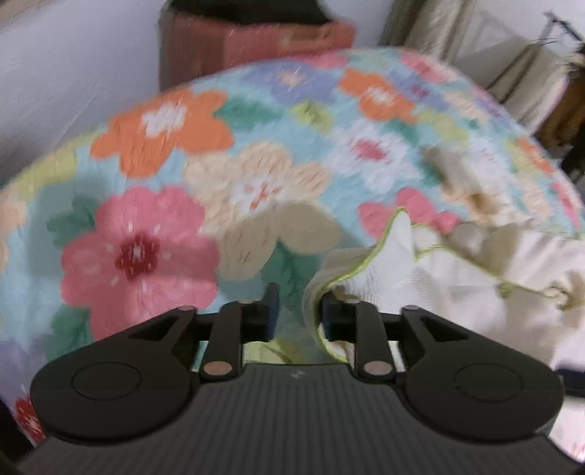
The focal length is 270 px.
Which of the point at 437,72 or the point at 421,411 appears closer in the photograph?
the point at 421,411

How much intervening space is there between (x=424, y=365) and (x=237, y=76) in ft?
1.450

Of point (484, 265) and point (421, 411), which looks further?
point (484, 265)

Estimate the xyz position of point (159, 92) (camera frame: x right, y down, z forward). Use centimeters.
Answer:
(-38.6, -39.0, 63.7)

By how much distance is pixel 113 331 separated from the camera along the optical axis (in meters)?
0.180

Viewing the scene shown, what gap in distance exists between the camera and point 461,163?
32.4 cm

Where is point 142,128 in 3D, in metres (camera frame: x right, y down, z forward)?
(-0.194, -0.129, 0.290)

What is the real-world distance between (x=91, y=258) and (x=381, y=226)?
29.8cm

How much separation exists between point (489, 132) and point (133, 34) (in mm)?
903

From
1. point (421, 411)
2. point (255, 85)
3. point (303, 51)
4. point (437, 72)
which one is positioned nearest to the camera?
point (421, 411)

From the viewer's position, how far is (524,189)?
1.435 ft

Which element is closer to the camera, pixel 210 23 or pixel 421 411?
pixel 421 411

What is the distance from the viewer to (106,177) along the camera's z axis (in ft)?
0.816

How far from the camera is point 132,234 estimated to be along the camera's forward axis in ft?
0.750

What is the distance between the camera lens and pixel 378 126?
39.0 centimetres

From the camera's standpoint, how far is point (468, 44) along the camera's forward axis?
1.020 m

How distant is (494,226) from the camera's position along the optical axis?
0.326m

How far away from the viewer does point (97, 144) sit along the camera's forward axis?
0.868 feet

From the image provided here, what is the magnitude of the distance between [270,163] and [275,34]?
0.325m

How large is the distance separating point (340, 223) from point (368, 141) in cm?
15.4

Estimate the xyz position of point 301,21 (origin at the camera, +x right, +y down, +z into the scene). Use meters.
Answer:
(0.010, -0.434, 0.446)

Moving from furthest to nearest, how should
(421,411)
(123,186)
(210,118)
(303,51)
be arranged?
(303,51) > (210,118) > (123,186) > (421,411)

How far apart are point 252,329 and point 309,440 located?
0.055 meters
